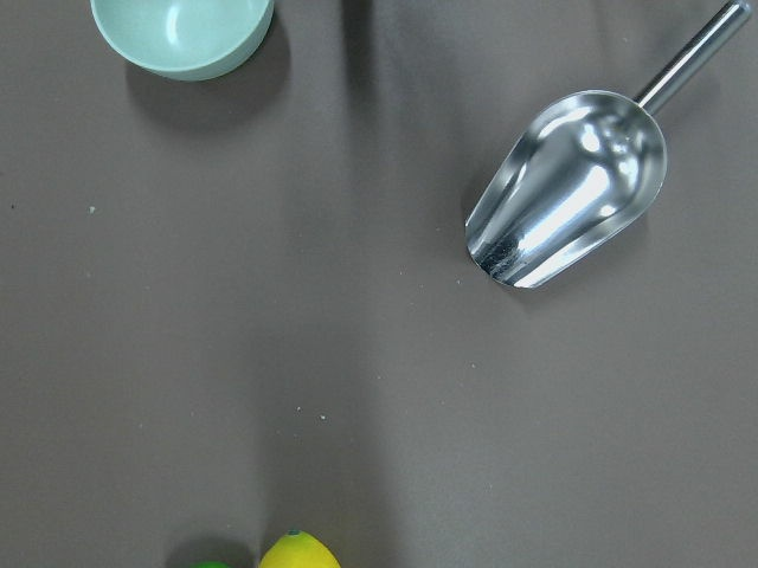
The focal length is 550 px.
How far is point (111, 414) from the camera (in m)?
0.421
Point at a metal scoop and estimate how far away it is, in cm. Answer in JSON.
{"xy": [583, 172], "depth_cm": 38.5}
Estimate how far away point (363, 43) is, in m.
0.430
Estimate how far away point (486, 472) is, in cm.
39.6
